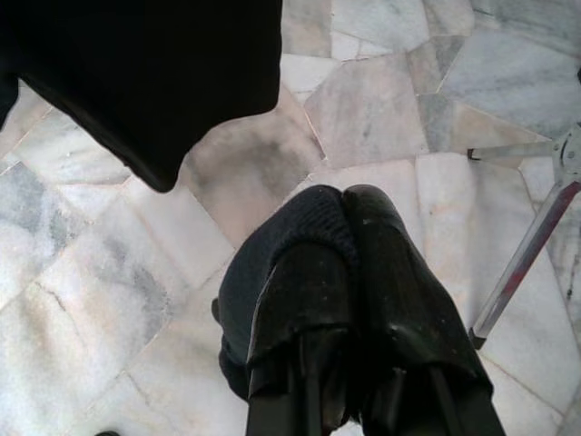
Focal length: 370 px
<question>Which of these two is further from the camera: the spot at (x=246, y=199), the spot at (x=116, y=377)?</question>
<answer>The spot at (x=246, y=199).</answer>
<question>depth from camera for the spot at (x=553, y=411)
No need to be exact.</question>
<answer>Roughly 64 cm.</answer>
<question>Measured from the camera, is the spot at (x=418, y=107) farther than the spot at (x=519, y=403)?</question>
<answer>Yes.</answer>
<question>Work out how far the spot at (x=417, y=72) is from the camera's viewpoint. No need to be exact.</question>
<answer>Roughly 94 cm.</answer>
